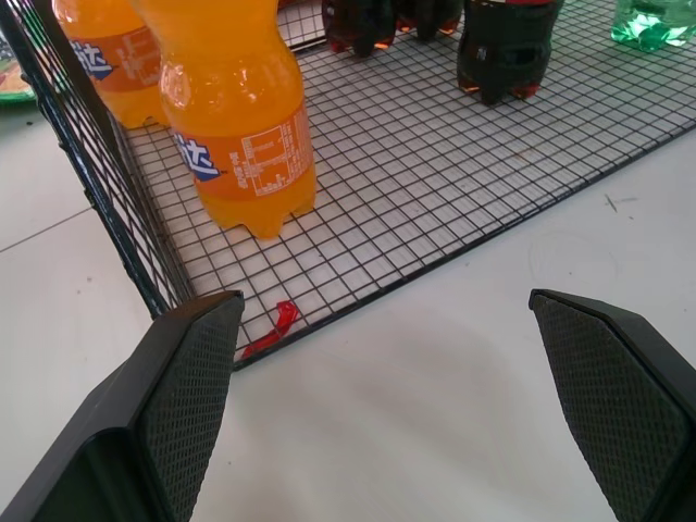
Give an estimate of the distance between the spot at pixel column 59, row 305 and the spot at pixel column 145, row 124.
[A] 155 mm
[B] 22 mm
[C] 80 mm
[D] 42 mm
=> A
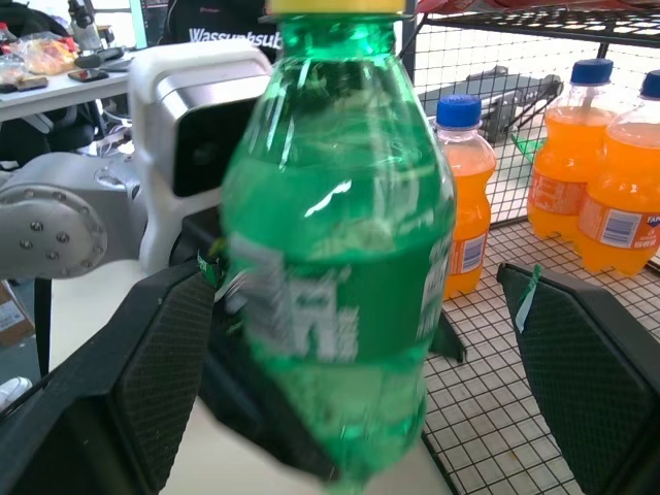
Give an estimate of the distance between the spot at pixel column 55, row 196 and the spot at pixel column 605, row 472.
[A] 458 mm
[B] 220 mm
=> B
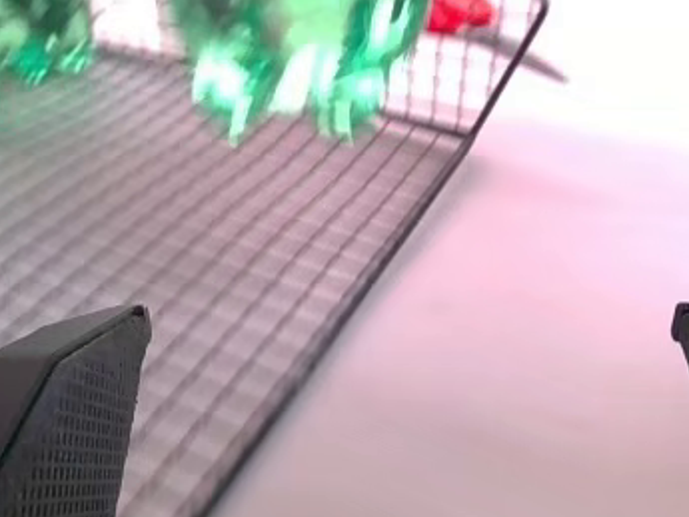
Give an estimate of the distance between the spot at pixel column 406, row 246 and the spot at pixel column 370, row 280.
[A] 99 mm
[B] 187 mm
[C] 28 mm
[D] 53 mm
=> C
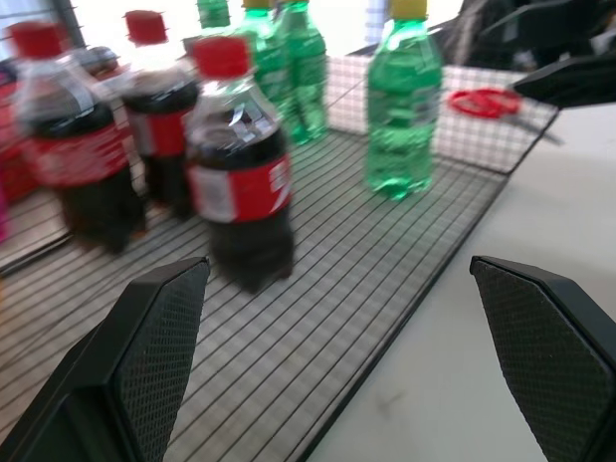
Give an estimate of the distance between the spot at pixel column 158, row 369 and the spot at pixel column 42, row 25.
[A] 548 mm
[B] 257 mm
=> B
